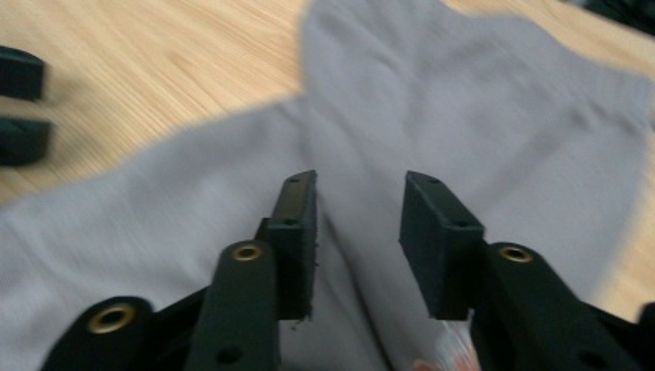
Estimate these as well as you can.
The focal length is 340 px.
Operator: depth check: the spot at pixel (107,212) vs the cloth at (464,99), which is farther
Robot: the cloth at (464,99)
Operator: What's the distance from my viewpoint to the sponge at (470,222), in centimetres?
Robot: not in frame
